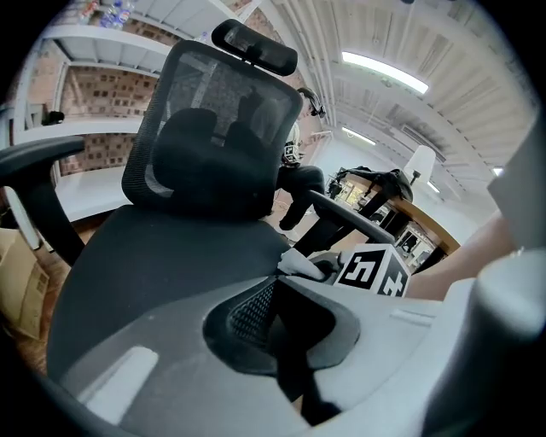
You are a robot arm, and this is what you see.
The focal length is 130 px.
### Estimate the real-world distance between the cloth at (299, 263) and the spot at (201, 136).
around 397 millimeters

### Depth of the spot at (230, 262) from the viewer?
around 253 millimeters

### From the camera's point of view, how much farther is the spot at (365, 113) than the spot at (165, 130)?
around 2320 millimeters

### Verify: the cloth at (299, 263) has smaller depth from the camera than the spot at (390, 174). (Y/N)
Y

### Is the spot at (246, 305) further back in the scene than the spot at (206, 155)? (Y/N)
N

### Calculate the distance from the spot at (365, 113) to the spot at (206, 155).
around 4434 millimeters

### Guess how far the spot at (201, 136) is from the lens.
around 294 millimeters

### How far do you reckon the spot at (246, 305) is from the spot at (390, 174)?
around 463 millimeters

